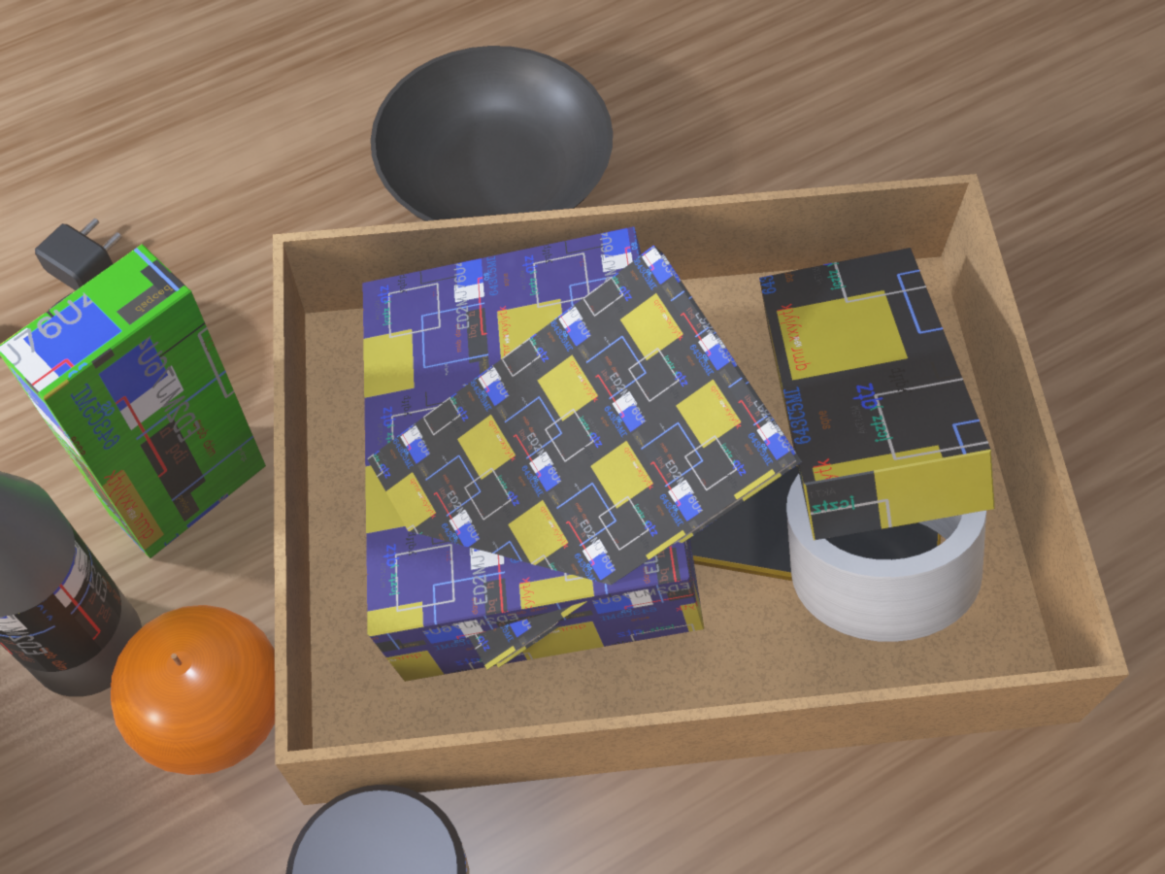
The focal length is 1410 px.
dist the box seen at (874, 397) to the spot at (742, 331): 15.0 cm
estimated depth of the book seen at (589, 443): 66.9 cm
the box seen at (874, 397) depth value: 70.8 cm
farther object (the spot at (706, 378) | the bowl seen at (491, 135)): The bowl seen at (491, 135)
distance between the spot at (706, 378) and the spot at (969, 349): 24.9 cm
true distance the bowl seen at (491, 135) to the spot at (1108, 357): 40.6 cm
